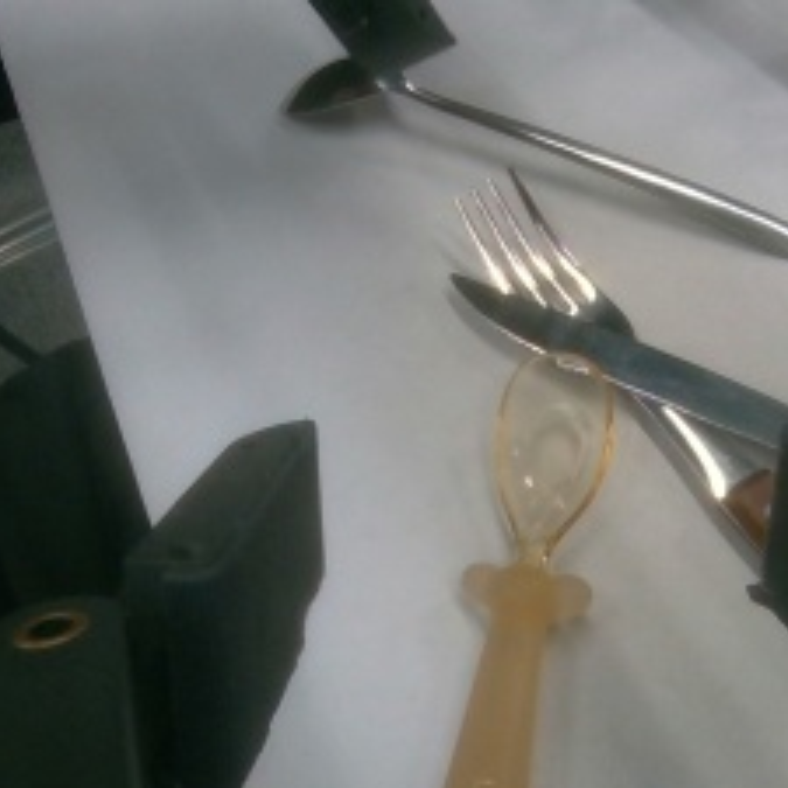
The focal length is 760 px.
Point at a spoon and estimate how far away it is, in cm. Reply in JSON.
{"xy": [555, 415], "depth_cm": 18.9}
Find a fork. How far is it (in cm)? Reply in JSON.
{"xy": [530, 264], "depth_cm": 21.5}
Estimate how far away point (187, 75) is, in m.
0.284
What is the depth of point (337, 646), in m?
0.167
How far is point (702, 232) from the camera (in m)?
0.213
